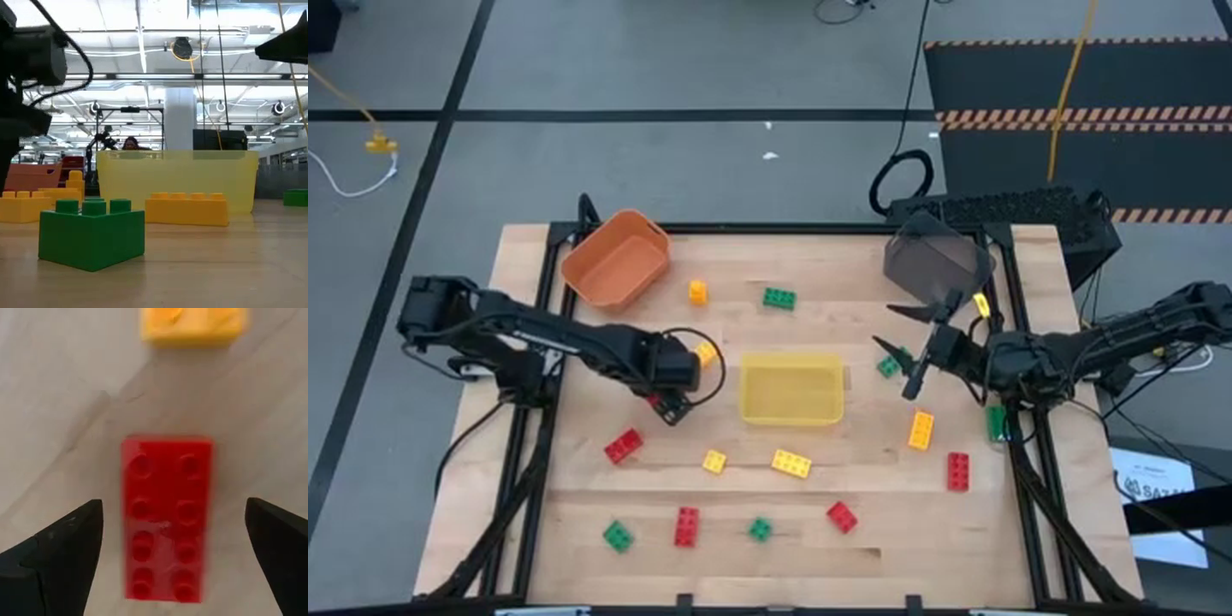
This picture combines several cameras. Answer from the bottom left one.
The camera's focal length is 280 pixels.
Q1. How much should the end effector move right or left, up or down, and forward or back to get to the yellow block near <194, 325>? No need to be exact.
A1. 0 cm right, 7 cm up and 0 cm back.

